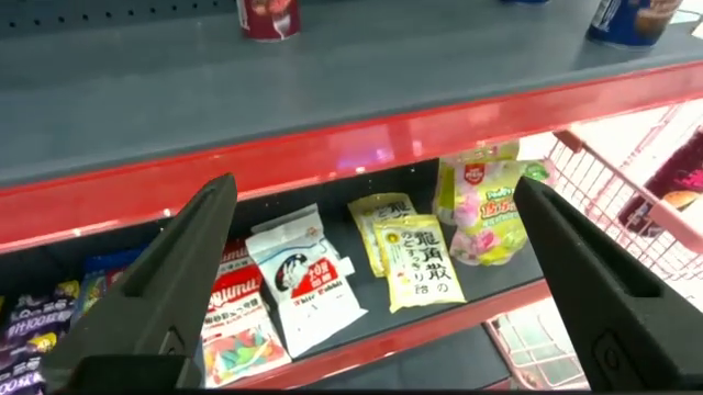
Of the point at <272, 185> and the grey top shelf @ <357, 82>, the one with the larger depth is the grey top shelf @ <357, 82>.
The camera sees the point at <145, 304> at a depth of 3.0 inches.
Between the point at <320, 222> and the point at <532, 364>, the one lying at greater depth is the point at <532, 364>.
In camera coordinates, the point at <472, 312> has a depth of 25.3 inches.
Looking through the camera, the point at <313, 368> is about 22.6 inches away.
